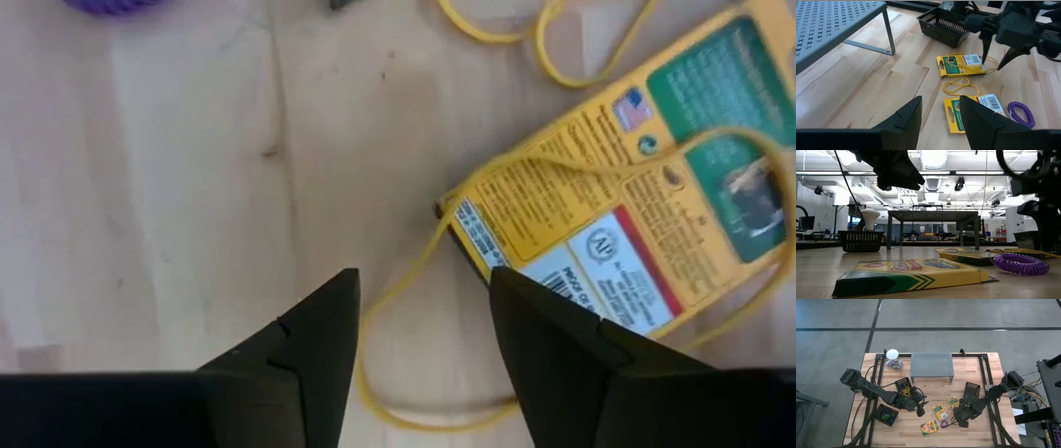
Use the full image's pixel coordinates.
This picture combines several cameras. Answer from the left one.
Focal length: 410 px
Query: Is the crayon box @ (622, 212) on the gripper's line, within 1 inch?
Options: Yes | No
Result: No
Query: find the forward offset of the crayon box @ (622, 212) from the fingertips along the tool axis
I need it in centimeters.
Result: 1.0 centimeters
